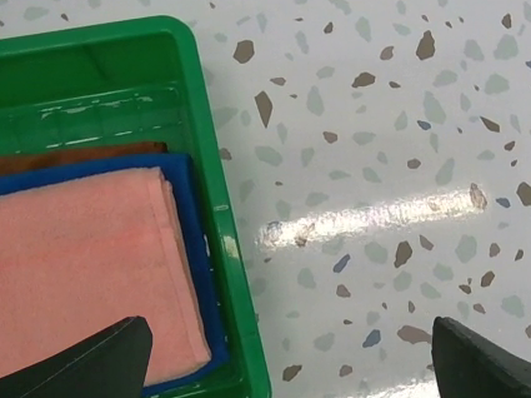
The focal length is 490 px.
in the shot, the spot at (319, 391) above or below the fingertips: below
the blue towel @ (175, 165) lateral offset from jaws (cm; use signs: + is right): -7.8
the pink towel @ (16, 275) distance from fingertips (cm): 20.1
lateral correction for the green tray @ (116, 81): left
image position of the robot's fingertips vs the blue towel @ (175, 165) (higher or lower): lower
